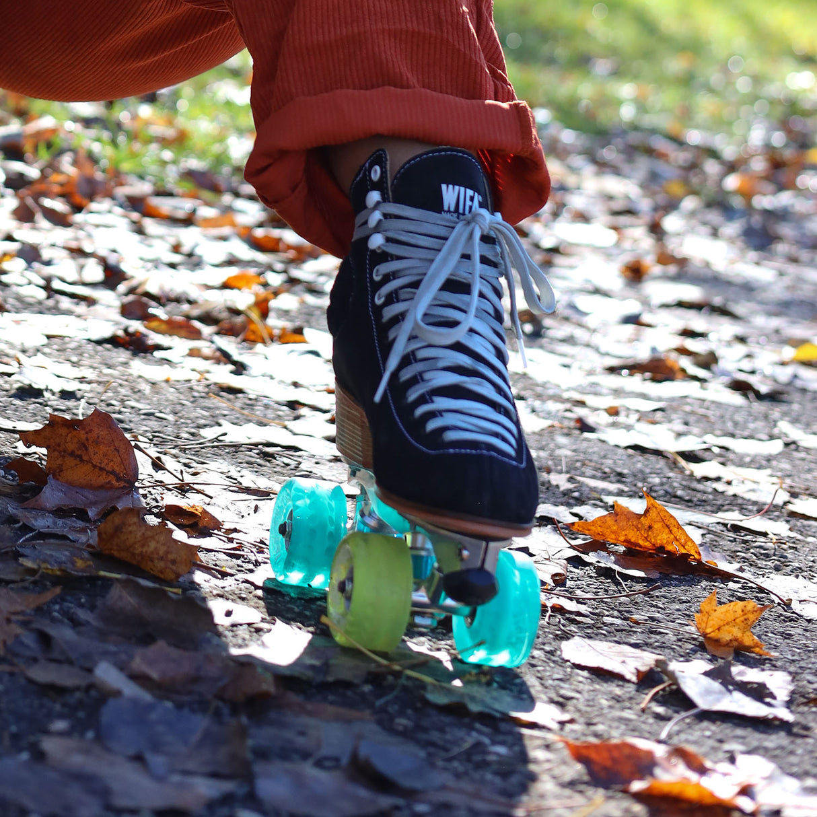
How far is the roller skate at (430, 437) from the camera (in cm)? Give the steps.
Endpoints: (414, 153), (388, 653)
Physical span ≈ 26.8 cm
Apparent span = √((414 - 388)² + (653 - 153)²) = 501 px
Focal length ≈ 2480 px
Distance from the camera = focal length × physical span / apparent span = 2480 × 26.8 / 501 = 132.7 cm
